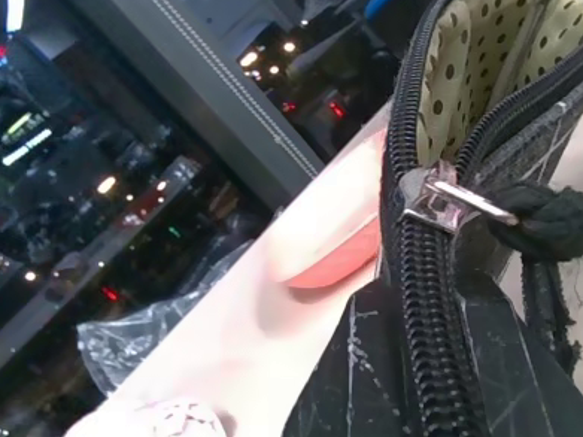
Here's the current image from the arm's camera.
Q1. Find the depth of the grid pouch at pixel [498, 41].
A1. roughly 0.160 metres

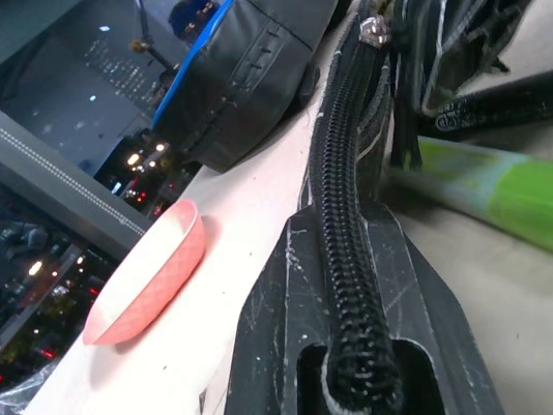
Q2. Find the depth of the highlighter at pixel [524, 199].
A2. roughly 0.118 metres

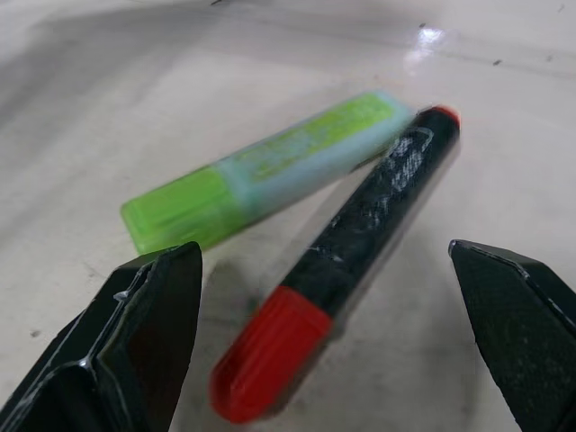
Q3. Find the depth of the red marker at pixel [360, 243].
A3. roughly 0.097 metres

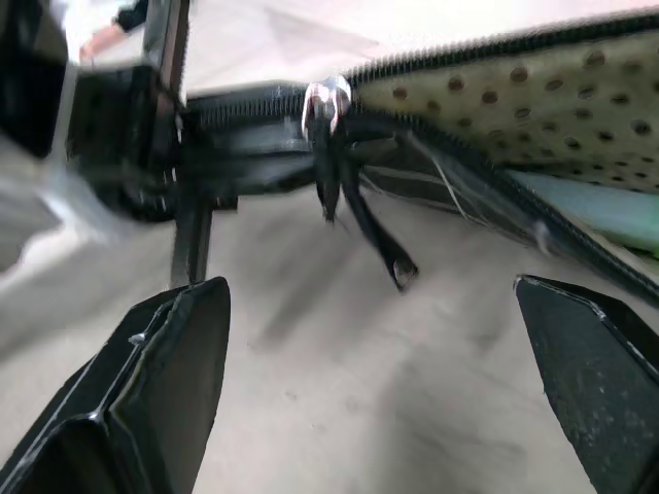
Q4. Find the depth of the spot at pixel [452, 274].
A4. roughly 0.168 metres

